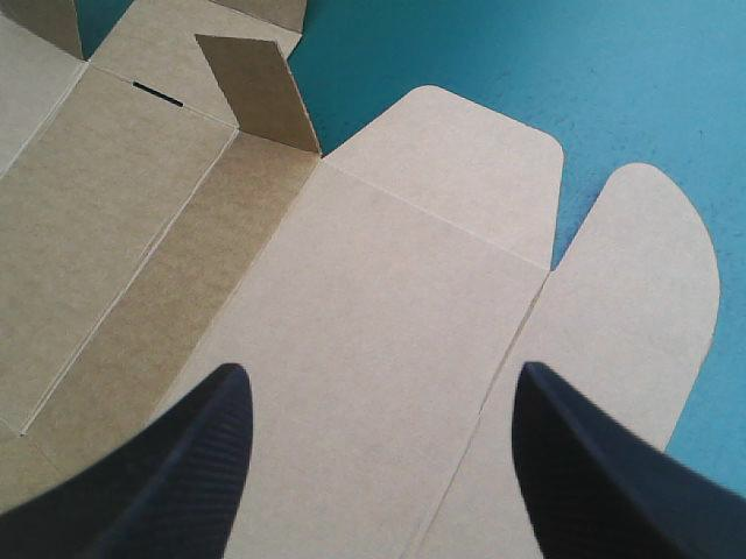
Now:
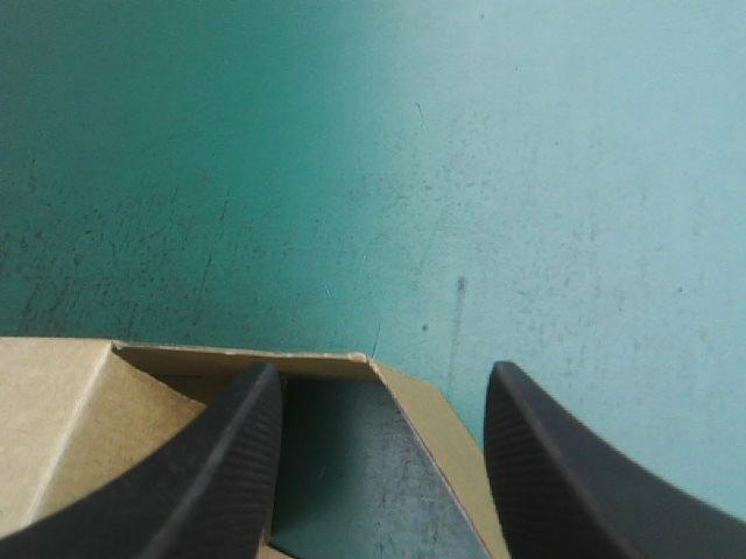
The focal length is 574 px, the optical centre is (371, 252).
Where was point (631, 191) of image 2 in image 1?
out of view
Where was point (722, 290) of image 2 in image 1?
out of view
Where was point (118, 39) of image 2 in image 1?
out of view
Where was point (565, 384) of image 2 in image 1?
out of view
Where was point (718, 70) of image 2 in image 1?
out of view
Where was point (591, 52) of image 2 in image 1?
out of view
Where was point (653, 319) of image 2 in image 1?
out of view
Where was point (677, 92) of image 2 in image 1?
out of view
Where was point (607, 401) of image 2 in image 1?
out of view
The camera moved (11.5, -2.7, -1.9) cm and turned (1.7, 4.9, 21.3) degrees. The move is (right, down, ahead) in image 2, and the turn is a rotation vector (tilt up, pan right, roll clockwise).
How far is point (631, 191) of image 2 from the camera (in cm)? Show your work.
In image 1: out of view, so can't triangulate
Estimated depth ≈ 38.2 cm
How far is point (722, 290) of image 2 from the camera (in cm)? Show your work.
In image 1: out of view, so can't triangulate
Estimated depth ≈ 35.0 cm
